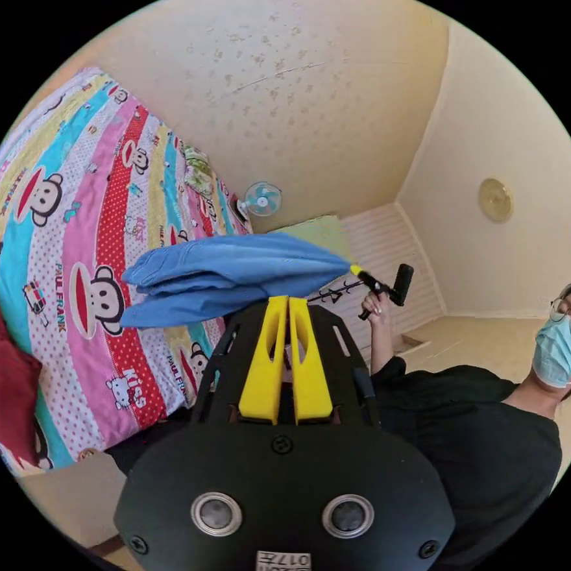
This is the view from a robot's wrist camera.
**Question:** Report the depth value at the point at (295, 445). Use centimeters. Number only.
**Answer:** 4.2

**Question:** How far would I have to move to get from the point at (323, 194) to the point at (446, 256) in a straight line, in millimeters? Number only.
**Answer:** 1999

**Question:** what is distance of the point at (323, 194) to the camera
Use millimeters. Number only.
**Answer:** 2264

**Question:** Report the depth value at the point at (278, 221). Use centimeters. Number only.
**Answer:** 257.8

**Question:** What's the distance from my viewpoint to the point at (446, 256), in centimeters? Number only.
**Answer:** 203.1

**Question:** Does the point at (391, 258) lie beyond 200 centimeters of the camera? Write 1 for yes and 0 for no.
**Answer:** 1

